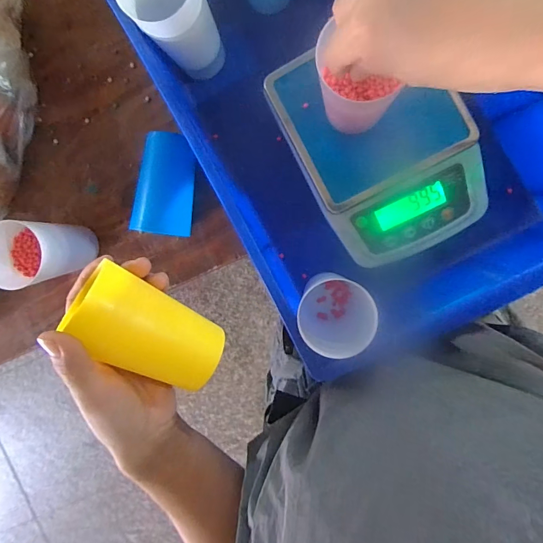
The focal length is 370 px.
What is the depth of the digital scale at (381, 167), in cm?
34.8
